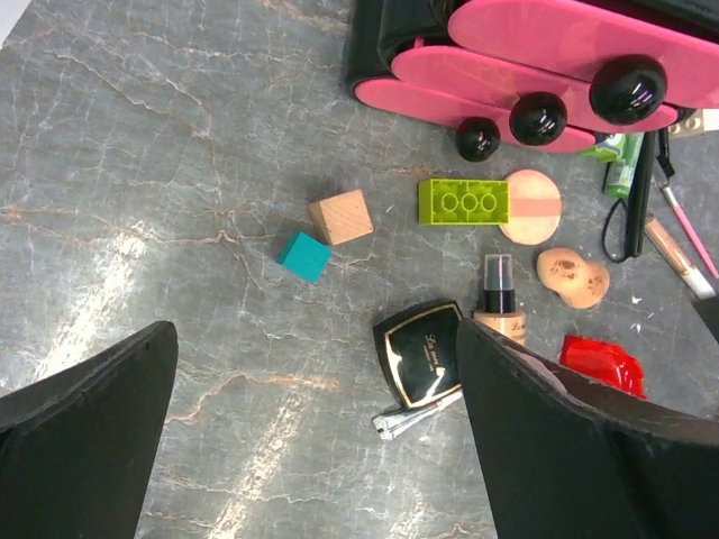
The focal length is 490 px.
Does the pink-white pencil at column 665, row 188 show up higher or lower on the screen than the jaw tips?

In the shot, the pink-white pencil at column 665, row 188 appears higher than the jaw tips.

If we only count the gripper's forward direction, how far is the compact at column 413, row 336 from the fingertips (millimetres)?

About 100 mm, forward only.

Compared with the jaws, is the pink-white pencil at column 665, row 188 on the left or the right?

Confirmed: right.

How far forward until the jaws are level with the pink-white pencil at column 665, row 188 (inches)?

9.5 in ahead.

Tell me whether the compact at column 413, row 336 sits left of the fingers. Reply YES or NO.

NO

